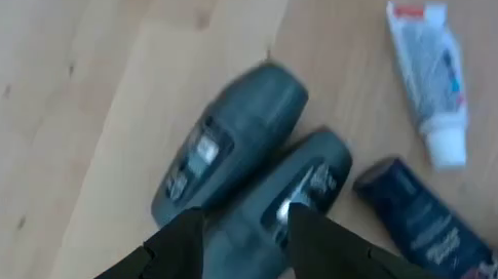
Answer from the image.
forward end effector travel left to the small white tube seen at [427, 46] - 9.8 centimetres.
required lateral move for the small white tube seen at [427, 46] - Right.
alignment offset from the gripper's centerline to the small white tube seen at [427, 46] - Right by 11.0 centimetres, up by 5.0 centimetres.
